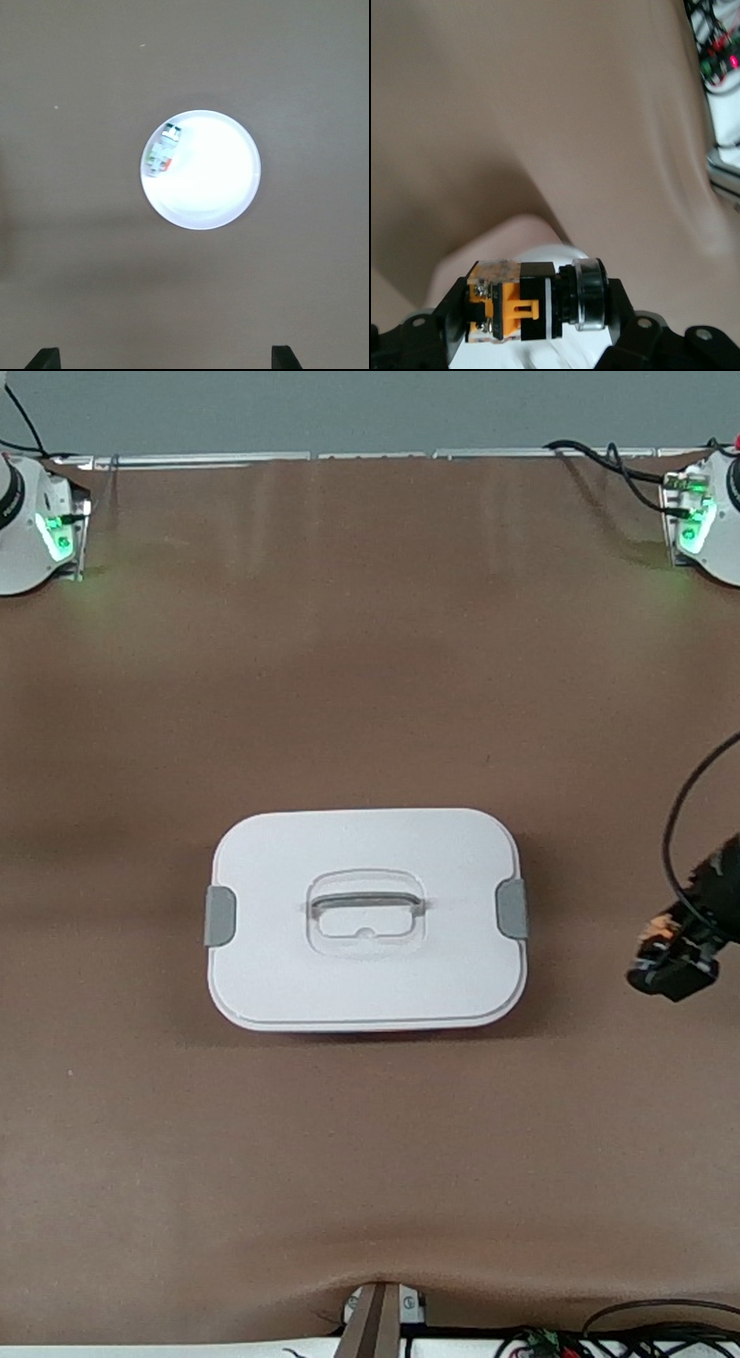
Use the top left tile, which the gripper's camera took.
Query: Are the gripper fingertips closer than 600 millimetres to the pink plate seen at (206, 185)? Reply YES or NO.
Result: YES.
